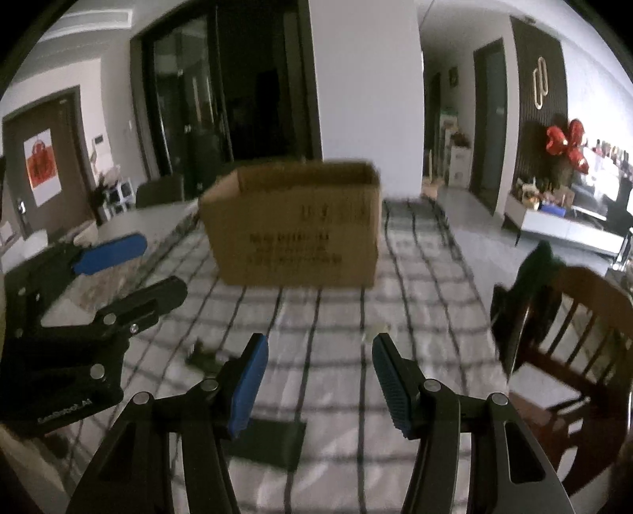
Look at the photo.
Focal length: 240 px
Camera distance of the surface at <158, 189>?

86.5 centimeters

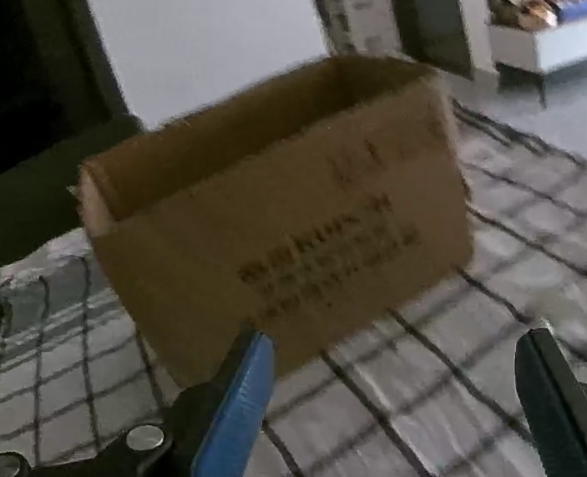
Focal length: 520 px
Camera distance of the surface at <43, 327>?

51.0 centimeters

